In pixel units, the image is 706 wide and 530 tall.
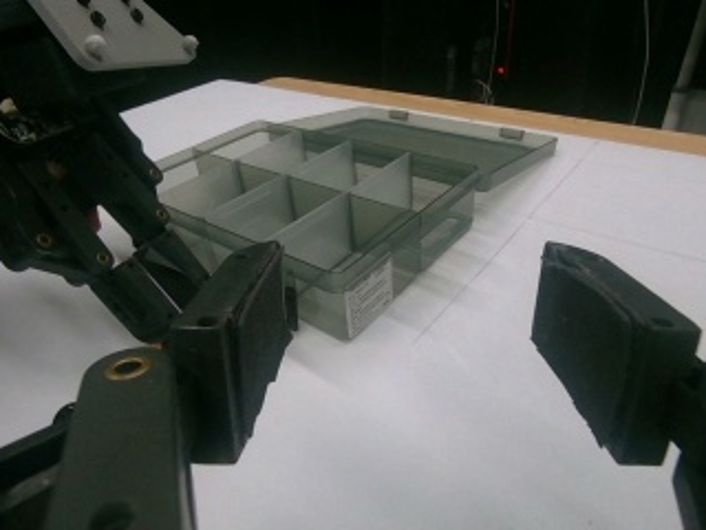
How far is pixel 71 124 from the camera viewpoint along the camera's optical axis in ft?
0.658

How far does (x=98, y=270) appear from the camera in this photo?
0.191 metres

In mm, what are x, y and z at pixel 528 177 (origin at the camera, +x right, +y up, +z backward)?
(131, 65, -353)

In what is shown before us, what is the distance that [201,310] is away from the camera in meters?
0.075

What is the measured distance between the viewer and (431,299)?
0.818ft

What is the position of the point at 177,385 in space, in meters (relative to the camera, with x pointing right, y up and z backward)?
(-0.026, -0.018, -0.071)

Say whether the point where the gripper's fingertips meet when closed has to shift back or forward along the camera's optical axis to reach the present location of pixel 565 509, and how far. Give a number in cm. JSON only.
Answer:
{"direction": "forward", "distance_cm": 4.3}

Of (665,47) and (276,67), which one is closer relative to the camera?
(276,67)

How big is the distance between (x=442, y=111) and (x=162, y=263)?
390 millimetres

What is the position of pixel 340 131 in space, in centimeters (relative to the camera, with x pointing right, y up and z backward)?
(-1.1, 12.7, -45.7)

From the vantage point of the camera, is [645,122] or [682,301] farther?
[645,122]

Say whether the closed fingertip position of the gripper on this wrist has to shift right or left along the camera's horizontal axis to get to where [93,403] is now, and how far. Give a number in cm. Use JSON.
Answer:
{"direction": "left", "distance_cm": 4.7}

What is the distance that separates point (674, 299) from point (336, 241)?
6.96 inches

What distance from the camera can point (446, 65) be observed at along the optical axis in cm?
162.3

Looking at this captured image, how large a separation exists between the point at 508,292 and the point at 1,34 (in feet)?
0.760

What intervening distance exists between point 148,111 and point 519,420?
54.4cm

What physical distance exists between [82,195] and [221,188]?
0.109 m

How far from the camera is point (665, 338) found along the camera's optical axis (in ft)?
0.221

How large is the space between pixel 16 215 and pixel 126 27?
0.253 feet

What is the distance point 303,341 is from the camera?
232 mm

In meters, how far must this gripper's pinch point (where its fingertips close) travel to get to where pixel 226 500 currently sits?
0.111

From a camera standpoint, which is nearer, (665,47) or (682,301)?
(682,301)

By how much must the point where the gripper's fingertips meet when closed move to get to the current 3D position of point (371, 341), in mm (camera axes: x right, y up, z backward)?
(-4, -30, -116)

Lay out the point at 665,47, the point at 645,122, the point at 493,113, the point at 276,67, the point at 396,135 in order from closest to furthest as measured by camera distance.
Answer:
the point at 396,135 < the point at 493,113 < the point at 276,67 < the point at 665,47 < the point at 645,122

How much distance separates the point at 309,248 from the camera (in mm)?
257

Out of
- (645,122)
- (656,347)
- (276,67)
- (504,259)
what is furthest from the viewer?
(645,122)

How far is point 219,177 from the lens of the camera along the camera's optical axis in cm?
31.7
